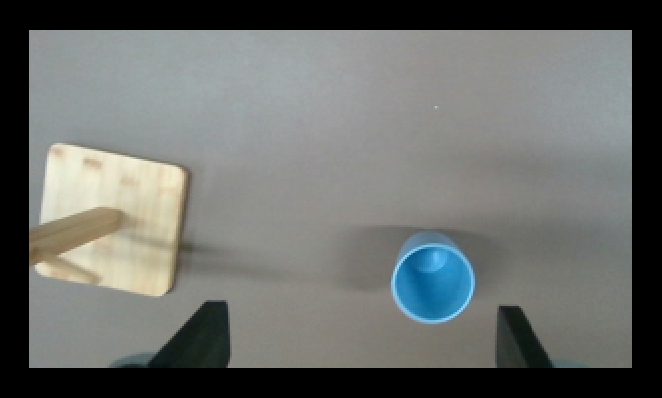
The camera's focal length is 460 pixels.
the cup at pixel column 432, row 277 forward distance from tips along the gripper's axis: 35.2 cm
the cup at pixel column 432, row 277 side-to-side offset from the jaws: right: 5.6 cm
